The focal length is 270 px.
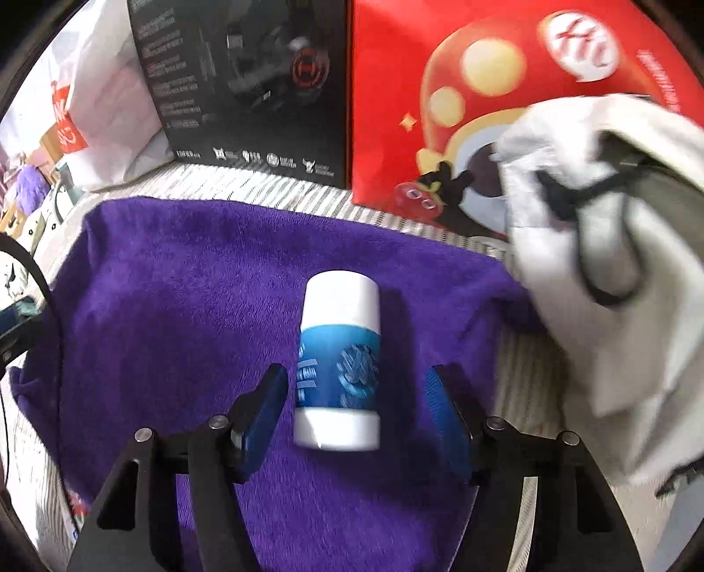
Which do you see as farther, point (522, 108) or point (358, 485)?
point (358, 485)

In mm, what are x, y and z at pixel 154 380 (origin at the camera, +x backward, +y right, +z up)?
(-125, -124, -49)

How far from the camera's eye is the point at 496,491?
4.7 cm

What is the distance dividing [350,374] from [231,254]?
0.372 ft

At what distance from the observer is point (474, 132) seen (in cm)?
10.2

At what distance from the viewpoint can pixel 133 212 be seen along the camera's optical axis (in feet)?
0.506

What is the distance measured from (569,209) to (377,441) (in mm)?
107

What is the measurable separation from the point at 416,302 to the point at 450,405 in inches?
2.64

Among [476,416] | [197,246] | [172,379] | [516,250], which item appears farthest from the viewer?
[197,246]

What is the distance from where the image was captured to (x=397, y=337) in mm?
140

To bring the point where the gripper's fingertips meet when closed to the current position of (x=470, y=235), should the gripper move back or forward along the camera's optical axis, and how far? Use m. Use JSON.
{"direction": "forward", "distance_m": 0.035}

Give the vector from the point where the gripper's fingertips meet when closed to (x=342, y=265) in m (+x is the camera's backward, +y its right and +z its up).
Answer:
(-0.015, -0.009, 0.055)

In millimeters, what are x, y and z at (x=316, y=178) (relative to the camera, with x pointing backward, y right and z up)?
(-199, -33, 97)

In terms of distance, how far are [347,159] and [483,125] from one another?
0.104 meters

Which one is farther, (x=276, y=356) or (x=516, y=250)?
(x=276, y=356)

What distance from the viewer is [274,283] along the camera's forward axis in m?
0.154

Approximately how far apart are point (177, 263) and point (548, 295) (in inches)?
8.36

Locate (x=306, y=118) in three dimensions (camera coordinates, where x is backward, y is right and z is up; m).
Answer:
(-0.151, -0.035, 0.122)

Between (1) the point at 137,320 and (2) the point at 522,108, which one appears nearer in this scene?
(2) the point at 522,108

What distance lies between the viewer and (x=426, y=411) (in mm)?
124

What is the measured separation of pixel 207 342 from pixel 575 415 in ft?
0.696

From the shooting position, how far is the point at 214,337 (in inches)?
5.48

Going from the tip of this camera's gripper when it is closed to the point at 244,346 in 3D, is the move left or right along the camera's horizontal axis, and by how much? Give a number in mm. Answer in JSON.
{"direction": "left", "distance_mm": 63}

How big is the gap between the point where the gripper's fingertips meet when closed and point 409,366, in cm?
2.6

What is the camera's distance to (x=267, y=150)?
186mm

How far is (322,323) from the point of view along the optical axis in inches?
4.32

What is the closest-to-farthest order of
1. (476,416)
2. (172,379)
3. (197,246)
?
1. (476,416)
2. (172,379)
3. (197,246)
